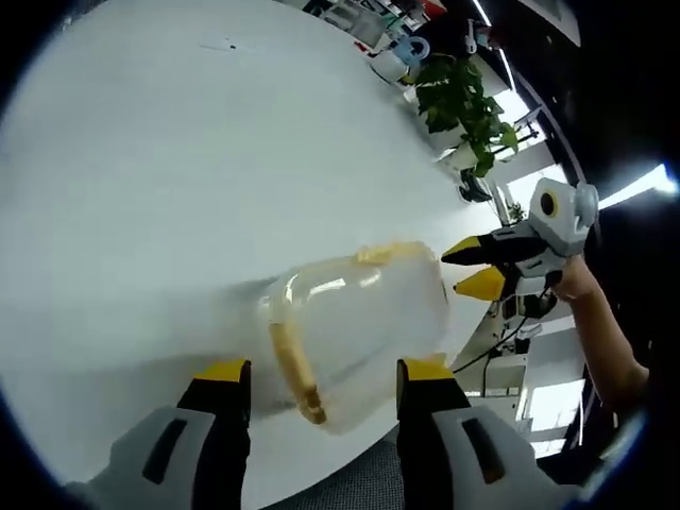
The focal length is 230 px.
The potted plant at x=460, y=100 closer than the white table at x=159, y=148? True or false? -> False.
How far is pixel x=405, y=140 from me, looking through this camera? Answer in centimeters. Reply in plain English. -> Maybe 45.7 centimetres.
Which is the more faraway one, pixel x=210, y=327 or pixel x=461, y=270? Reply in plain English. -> Pixel x=461, y=270 is further away.
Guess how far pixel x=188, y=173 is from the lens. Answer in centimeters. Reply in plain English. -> Looks like 15.7 centimetres.
